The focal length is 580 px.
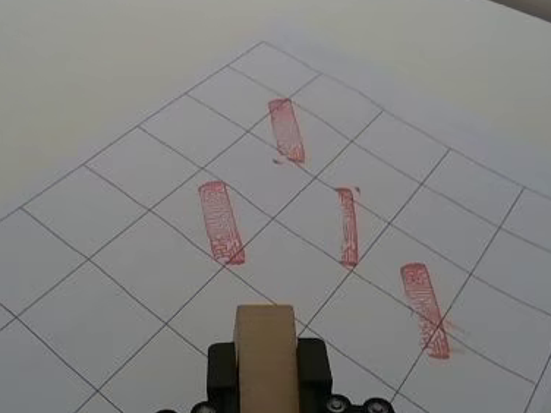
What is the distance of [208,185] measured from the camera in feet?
0.82

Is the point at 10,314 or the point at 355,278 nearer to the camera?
the point at 10,314

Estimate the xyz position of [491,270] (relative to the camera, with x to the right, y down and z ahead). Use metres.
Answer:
(0.089, 0.026, 0.240)

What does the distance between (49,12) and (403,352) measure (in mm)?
236

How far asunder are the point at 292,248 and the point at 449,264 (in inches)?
2.57

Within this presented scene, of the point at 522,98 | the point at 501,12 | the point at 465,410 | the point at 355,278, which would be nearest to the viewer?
the point at 465,410

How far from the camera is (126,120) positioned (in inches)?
10.28

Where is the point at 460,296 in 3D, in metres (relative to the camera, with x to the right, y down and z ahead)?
(0.074, 0.036, 0.233)

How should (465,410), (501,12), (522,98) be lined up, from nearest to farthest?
1. (465,410)
2. (522,98)
3. (501,12)

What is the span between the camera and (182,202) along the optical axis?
244 mm

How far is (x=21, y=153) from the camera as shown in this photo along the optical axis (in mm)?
244

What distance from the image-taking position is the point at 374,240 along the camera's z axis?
24.3cm

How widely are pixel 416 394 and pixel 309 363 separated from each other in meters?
0.07

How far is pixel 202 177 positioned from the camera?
252 mm

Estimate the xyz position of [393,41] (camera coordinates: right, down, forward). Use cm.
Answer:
(6.4, -8.9, 31.5)

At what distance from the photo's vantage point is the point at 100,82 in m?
0.27

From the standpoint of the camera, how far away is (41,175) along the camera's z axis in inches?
9.46

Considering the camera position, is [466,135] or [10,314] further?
[466,135]

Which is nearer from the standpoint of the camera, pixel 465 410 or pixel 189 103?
pixel 465 410

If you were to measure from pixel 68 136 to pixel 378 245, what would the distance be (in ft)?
0.47

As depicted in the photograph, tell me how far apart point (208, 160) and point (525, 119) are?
0.16 m

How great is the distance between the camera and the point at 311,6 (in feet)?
1.06

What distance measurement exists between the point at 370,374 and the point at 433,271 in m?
0.05
